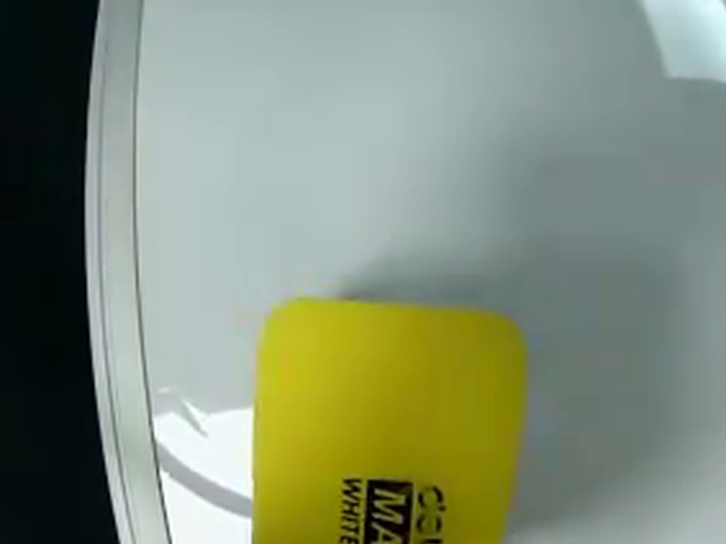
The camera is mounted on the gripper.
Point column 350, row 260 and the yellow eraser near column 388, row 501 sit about 7.9 centimetres from each other.
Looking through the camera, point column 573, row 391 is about 14.3 centimetres away.
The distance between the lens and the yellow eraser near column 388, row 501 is 8.2 centimetres.
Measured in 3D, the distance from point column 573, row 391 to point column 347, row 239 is 7.7 centimetres.
